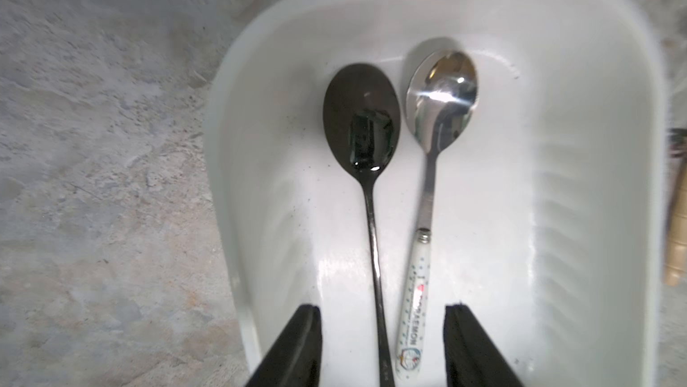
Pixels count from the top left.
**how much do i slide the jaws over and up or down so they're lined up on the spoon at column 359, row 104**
1.2 cm left / 3.8 cm up

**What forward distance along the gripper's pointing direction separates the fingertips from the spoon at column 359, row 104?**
~8.2 cm

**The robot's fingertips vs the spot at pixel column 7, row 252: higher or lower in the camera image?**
lower

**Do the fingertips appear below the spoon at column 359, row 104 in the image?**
yes

